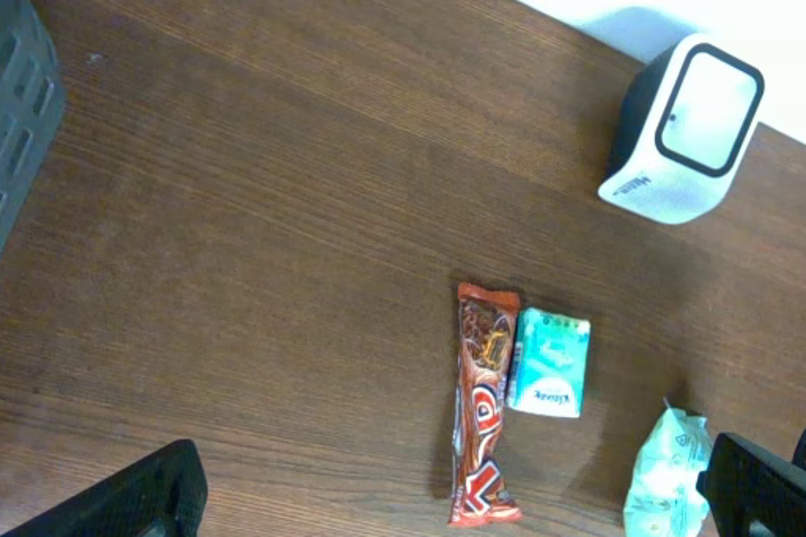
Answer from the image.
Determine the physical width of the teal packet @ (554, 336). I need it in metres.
Something like 0.056 m.
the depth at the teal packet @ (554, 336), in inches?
Estimated at 15.0 in.
